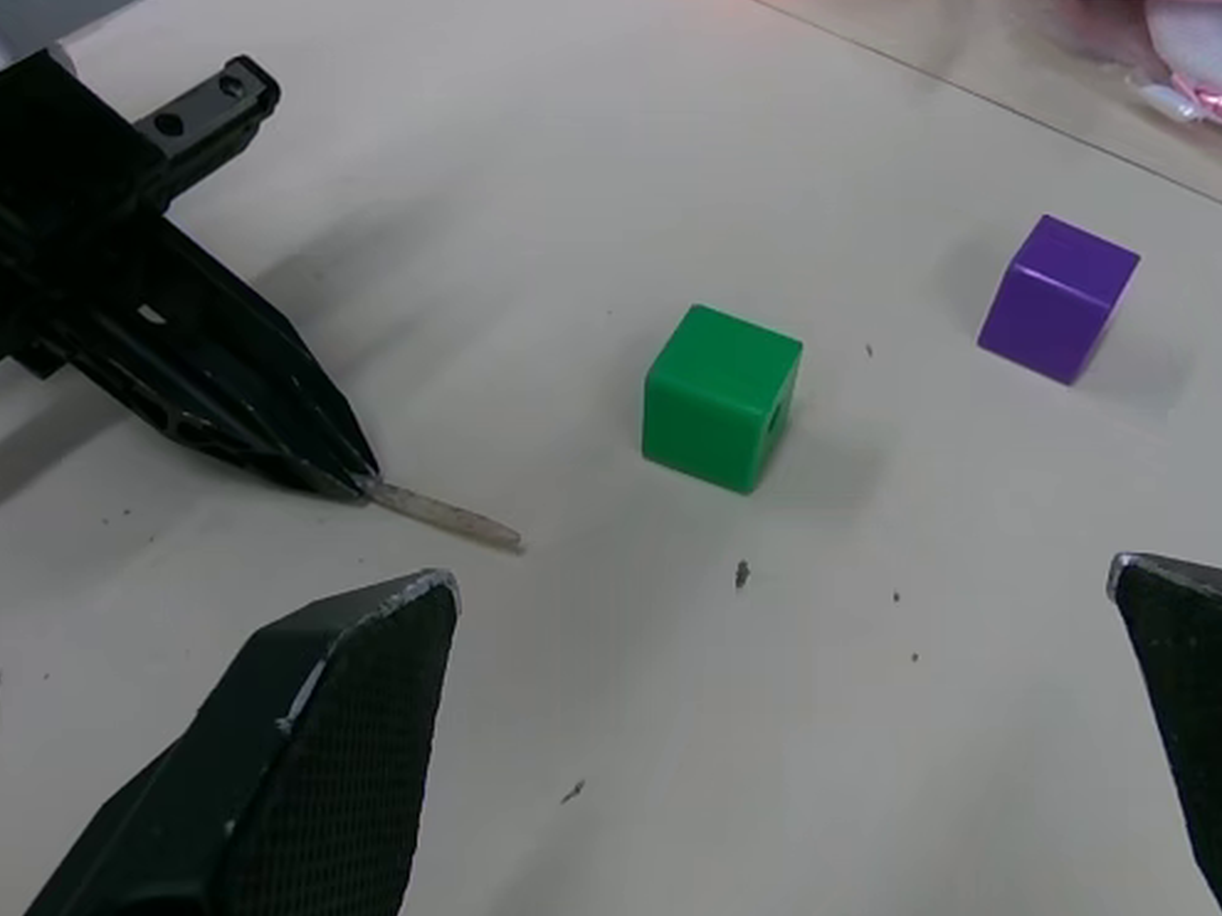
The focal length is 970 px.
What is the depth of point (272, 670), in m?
0.07
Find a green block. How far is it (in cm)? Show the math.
Position in the image: (724, 398)
Opposite edges: (689, 476), (745, 320)
Apparent size = sqrt((745 - 689)^2 + (476 - 320)^2) = 166 px
Real size: about 3.9 cm
Distance = focal length * real size / apparent size = 970 * 3.9 / 166 = 22.8 cm
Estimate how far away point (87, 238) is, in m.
0.19
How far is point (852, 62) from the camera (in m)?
0.36
